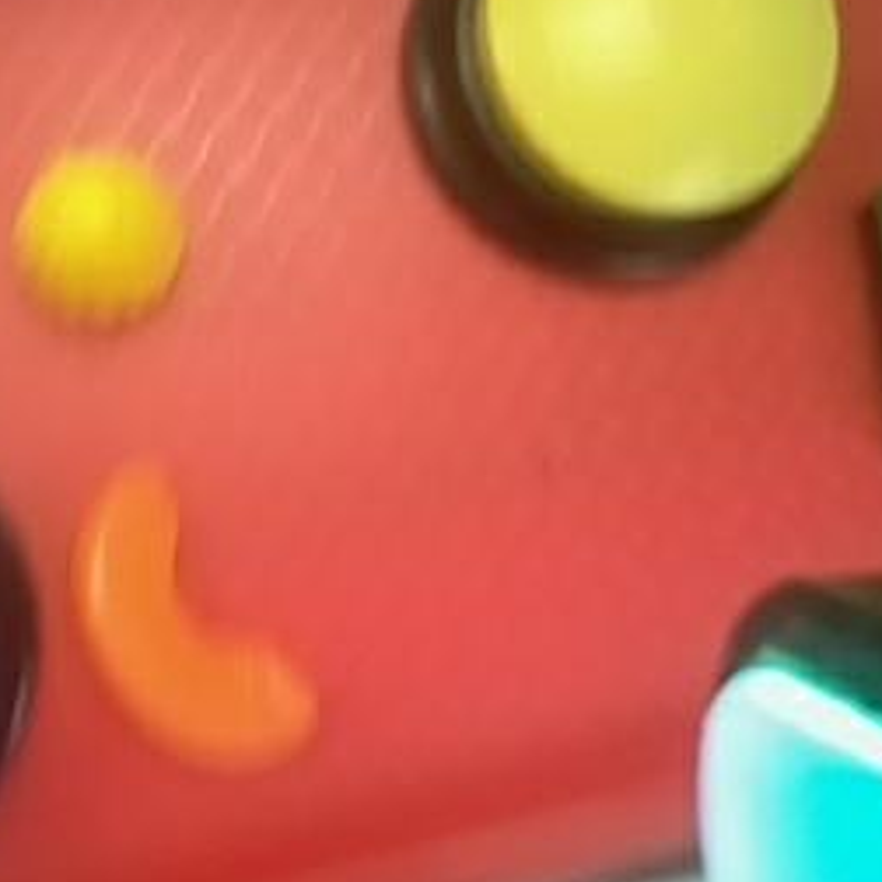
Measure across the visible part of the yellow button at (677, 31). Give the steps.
Real size ~ 6.8 cm
Edges: (481, 31), (834, 31)
Size in the image = 834 - 481 = 353 px
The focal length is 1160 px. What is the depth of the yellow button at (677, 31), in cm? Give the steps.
Depth = focal length * real size / size in the image = 1160 * 6.8 / 353 = 22.3 cm
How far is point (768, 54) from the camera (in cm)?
21.1
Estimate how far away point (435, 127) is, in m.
0.230
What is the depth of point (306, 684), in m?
0.225
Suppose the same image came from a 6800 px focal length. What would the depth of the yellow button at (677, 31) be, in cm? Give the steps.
Depth = focal length * real size / size in the image = 6800 * 6.8 / 353 = 131.0 cm
